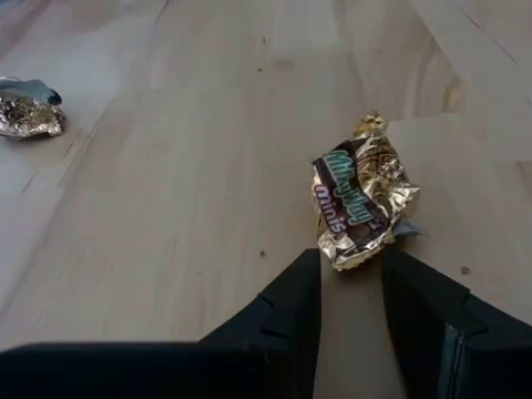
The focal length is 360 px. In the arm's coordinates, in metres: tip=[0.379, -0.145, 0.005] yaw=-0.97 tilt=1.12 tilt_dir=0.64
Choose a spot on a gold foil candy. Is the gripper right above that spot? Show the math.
Gold foil candy: at (358, 205)
Where the gripper would land: (347, 265)
Error right in the picture ≈ 0.005 m
Error up in the picture ≈ 0.014 m
Picture right, in the arm's axes = (cos(yaw), sin(yaw)) = (cos(-0.97), sin(-0.97)) = (0.565, -0.825)
Picture up, in the arm's axes = (-sin(yaw), cos(yaw)) = (0.825, 0.565)
Move = error right * picture right + error up * picture up = 0.005 * (0.565, -0.825) + 0.014 * (0.825, 0.565) = (0.014, 0.004) m
Goal = tip + move = (0.379, -0.145) + (0.014, 0.004) = (0.393, -0.141) m
Distance to move = sqrt(0.014^2 + 0.004^2) = 0.015 m
Lined up (within 0.02 m)? 0.015 < 0.02, so yes
